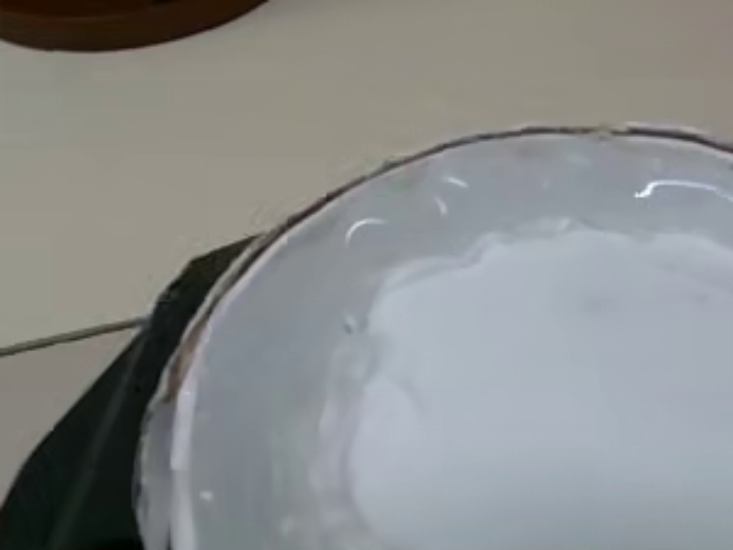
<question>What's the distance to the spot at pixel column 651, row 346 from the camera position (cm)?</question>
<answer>7.0 cm.</answer>
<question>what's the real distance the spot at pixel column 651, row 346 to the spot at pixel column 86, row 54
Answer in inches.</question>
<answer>9.0 in.</answer>
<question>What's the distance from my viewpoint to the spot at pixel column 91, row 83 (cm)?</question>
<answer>25.4 cm.</answer>
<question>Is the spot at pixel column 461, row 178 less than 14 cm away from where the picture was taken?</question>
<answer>Yep.</answer>
